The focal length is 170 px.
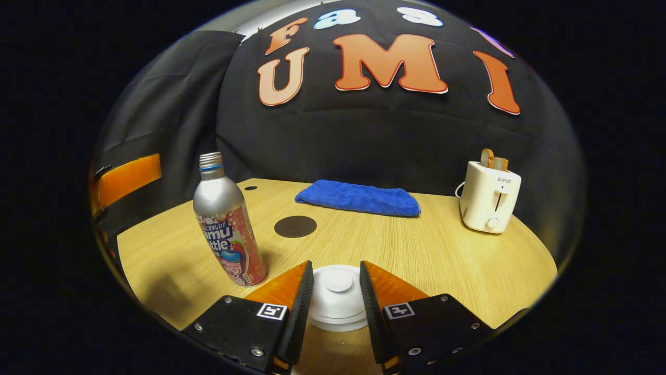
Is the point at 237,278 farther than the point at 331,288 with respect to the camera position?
Yes

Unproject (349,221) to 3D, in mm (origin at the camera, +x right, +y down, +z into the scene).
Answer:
(34, 79, 386)

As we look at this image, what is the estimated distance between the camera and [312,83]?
499 mm

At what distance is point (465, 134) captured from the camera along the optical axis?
0.360m

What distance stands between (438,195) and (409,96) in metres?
0.387

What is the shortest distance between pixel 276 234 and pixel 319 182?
0.319 meters

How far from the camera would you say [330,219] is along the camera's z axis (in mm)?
397

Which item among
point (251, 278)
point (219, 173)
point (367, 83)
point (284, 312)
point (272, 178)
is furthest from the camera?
point (272, 178)

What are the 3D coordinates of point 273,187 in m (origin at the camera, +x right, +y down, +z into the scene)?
(-0.255, -0.021, 0.657)

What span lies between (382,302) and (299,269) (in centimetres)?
7.9

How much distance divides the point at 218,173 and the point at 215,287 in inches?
7.66

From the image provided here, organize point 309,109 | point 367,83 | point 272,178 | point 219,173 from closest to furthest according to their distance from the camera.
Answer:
point 219,173 < point 367,83 < point 309,109 < point 272,178

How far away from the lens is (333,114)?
526mm

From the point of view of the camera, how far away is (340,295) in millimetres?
111

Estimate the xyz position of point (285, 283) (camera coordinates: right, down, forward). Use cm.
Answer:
(-3.7, 7.8, 10.4)

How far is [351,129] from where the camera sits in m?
0.526

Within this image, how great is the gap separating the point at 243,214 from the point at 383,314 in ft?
0.530

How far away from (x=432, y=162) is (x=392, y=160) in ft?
0.444

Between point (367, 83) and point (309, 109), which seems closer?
point (367, 83)

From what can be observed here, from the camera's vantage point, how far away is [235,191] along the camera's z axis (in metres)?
0.150

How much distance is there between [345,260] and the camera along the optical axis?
25.0cm

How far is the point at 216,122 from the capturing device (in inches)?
30.74

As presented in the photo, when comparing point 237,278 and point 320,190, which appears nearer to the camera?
point 237,278
